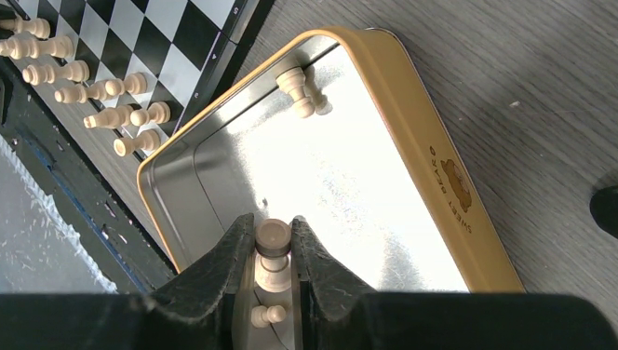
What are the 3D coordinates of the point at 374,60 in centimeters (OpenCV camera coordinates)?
(2.7, -4.8, 17.2)

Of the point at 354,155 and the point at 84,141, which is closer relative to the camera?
the point at 354,155

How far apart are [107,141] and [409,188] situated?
0.291 metres

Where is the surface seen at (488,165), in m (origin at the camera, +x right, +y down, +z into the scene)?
(0.088, -0.005, 0.205)

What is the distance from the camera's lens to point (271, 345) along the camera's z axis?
0.304 m

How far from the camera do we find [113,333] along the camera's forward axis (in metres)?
0.031

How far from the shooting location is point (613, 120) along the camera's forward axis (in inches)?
6.90

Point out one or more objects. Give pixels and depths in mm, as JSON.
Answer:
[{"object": "open gold tin", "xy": [433, 143], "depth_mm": 188}]

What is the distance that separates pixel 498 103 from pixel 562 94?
0.082 feet

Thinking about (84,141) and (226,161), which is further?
(84,141)

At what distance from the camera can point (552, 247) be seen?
20.0cm

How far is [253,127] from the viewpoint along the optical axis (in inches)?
10.64

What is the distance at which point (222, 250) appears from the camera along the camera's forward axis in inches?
4.18

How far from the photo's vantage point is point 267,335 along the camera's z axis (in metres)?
0.306

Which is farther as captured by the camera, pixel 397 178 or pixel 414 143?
pixel 397 178

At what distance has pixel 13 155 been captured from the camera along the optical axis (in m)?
0.488

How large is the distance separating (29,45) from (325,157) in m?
0.256

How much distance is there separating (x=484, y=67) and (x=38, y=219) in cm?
54.3
